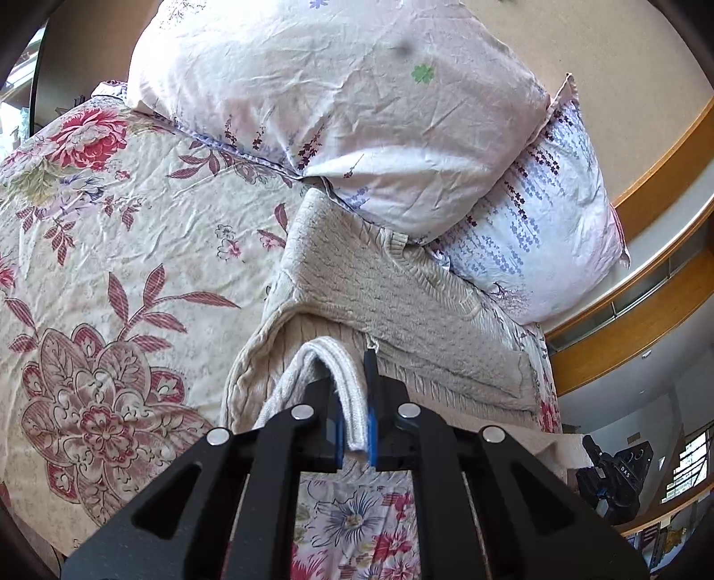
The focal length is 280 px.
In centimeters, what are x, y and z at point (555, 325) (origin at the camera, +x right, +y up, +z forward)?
(67.7, -11.4, 74.3)

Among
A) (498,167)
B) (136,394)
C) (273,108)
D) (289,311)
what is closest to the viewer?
(136,394)

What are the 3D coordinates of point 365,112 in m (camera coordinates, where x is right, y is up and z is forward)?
(0.010, 0.184, 0.239)

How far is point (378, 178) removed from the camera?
29.5cm

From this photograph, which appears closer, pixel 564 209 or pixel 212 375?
pixel 212 375

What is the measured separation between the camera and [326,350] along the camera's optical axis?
115 mm

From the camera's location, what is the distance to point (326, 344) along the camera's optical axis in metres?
0.117

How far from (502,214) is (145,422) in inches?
18.97

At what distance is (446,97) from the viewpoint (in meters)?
0.228

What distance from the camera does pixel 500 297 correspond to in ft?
1.622

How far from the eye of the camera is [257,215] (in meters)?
0.256

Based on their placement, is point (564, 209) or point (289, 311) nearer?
point (289, 311)

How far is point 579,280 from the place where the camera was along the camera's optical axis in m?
0.413

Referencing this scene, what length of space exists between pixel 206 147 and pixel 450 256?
39.0cm

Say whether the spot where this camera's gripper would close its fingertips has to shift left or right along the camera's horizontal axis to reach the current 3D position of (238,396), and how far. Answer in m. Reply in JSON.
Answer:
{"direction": "left", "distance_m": 0.074}

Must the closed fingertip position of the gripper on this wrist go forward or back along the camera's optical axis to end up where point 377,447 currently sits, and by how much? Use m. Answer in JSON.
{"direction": "back", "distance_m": 0.064}

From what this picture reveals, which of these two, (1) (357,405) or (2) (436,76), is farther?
(2) (436,76)

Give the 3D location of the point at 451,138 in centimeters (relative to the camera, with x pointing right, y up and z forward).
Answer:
(11.0, 17.5, 26.5)

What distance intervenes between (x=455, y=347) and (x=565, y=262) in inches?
11.74

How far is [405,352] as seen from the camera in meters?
0.267

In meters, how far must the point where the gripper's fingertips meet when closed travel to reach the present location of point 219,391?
0.098

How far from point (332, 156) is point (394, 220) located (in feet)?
0.378

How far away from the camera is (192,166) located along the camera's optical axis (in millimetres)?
233

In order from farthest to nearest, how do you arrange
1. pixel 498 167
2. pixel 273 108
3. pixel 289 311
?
pixel 498 167 → pixel 273 108 → pixel 289 311

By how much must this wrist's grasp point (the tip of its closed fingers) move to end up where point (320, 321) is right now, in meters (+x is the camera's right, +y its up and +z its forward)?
(-0.029, 0.009, 0.095)

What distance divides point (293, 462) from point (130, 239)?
21.2cm

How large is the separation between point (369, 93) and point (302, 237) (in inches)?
6.45
